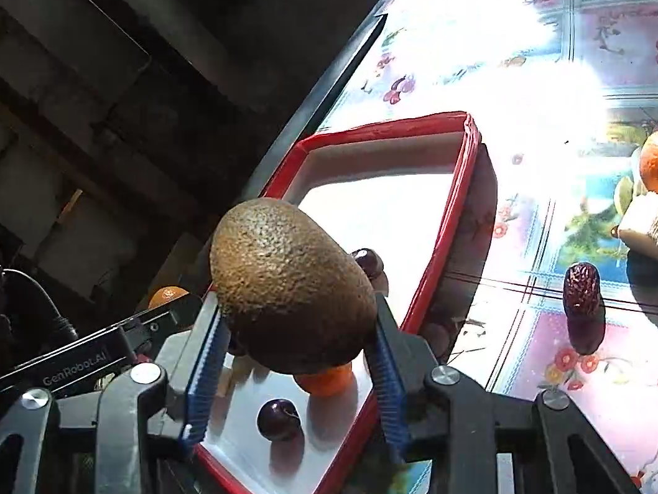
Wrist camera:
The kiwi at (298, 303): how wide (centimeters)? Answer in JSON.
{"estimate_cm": 4.1}
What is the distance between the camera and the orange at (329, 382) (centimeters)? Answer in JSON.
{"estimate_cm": 20.2}
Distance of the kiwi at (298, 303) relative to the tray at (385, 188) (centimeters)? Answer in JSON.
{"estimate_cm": 22.8}
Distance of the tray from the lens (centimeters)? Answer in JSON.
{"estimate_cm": 31.0}
